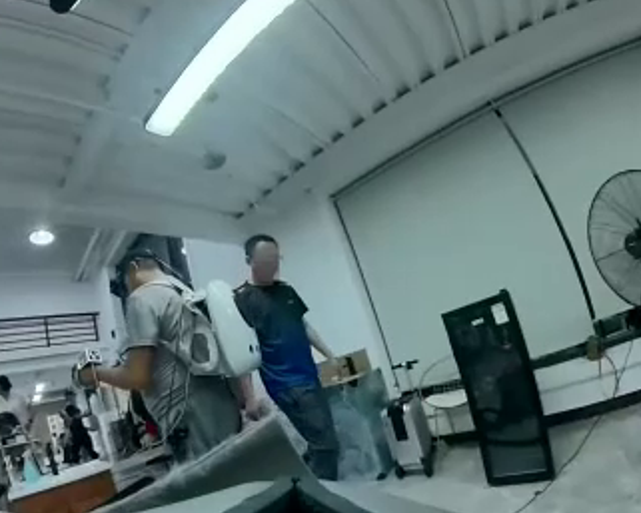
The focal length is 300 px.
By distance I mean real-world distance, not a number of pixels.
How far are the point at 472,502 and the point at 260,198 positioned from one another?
3464mm

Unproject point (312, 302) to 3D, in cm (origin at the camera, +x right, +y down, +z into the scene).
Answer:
(-8.0, 47.2, 309.3)

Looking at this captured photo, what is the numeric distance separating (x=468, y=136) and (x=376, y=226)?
120.7cm

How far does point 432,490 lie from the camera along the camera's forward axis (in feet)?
4.89

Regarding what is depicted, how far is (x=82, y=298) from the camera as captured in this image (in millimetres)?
6495

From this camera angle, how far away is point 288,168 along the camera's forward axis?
3279 mm

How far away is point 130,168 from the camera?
91.99 inches

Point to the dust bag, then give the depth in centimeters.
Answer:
(220,462), 14.4 centimeters

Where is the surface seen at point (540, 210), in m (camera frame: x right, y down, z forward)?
(1.805, -0.457, 2.277)

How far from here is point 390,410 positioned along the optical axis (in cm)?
189.1

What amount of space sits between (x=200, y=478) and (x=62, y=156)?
2.76 metres

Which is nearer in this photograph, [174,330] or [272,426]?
[272,426]

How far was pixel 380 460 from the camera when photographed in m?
1.92

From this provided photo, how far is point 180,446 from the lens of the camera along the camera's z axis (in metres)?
0.92

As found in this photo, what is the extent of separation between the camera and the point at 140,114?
1.90 m

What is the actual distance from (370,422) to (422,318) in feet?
3.60

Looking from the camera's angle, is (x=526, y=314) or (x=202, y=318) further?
(x=526, y=314)

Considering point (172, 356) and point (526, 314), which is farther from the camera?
point (526, 314)
